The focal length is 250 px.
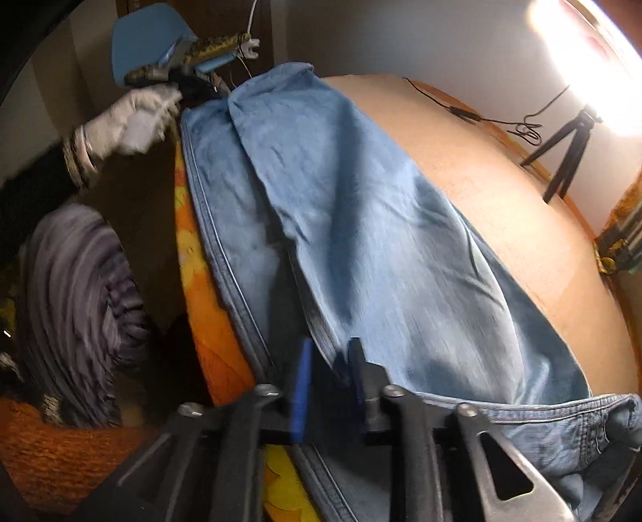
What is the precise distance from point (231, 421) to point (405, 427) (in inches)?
2.02

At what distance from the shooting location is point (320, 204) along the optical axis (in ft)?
0.688

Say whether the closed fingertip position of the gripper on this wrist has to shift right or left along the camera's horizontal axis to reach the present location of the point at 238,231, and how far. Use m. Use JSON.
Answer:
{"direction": "left", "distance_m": 0.071}

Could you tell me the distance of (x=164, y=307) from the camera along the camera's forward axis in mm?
708

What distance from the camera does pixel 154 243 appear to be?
81.1cm

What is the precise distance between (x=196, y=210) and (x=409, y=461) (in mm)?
251

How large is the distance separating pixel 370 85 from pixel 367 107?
0.439 feet

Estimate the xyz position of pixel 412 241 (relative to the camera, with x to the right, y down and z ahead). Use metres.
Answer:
(0.072, -0.026, 0.184)

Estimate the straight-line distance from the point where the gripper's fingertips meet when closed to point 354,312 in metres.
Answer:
0.029

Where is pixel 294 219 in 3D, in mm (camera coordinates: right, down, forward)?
(-21, -44, 194)

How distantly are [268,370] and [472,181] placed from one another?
0.296 metres

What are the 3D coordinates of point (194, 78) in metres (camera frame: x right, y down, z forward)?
(-0.185, -0.288, 0.244)

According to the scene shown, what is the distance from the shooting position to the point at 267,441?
0.210 feet

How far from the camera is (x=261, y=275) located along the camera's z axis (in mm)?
183

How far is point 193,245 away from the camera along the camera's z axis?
20.8cm

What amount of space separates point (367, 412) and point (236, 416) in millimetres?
41

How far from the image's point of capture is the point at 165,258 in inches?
30.95

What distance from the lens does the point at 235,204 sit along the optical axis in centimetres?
21.3

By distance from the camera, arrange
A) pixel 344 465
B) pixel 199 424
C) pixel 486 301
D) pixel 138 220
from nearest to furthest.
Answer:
pixel 199 424
pixel 344 465
pixel 486 301
pixel 138 220

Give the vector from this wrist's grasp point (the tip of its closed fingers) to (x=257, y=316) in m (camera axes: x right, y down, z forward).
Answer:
(-0.046, -0.007, 0.042)

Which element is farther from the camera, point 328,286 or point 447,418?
point 328,286

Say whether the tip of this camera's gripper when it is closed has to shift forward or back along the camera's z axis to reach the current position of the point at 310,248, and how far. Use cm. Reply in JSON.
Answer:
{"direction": "forward", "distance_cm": 4.7}

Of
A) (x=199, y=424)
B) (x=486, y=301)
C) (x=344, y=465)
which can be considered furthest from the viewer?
(x=486, y=301)

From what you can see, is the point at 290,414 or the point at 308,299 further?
the point at 308,299

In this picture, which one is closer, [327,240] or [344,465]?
[344,465]

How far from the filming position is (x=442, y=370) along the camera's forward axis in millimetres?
142

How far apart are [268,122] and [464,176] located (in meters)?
0.257
